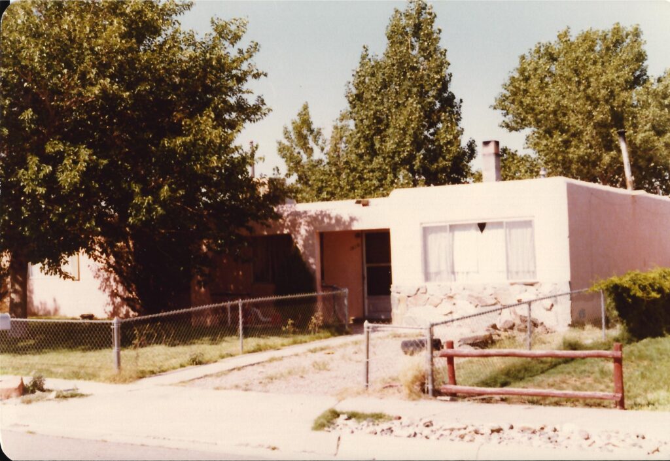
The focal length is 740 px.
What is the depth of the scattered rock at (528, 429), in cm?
778.1
